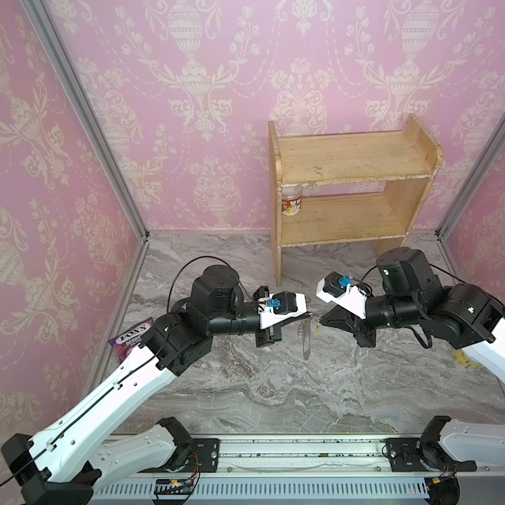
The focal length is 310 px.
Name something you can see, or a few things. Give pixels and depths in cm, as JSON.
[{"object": "wooden two-tier shelf", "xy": [383, 221], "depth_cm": 97.1}]
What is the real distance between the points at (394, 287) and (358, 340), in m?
0.129
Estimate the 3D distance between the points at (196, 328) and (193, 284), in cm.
8.1
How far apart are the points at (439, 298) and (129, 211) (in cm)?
107.4
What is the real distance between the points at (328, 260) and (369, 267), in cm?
14.9
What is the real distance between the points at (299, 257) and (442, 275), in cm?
51.0
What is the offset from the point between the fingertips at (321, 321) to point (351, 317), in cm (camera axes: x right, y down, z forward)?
4.3, -2.0, -6.9
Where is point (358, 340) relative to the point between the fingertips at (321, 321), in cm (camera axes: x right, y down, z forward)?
5.6, 2.3, -6.3
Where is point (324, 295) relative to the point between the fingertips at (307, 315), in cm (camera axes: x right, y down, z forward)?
2.0, -4.7, -8.0
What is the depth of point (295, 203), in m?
0.949
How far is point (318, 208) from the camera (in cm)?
101.4
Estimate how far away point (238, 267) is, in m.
1.131
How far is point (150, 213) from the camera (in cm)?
121.0
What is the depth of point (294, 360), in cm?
90.4
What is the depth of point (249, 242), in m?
1.210
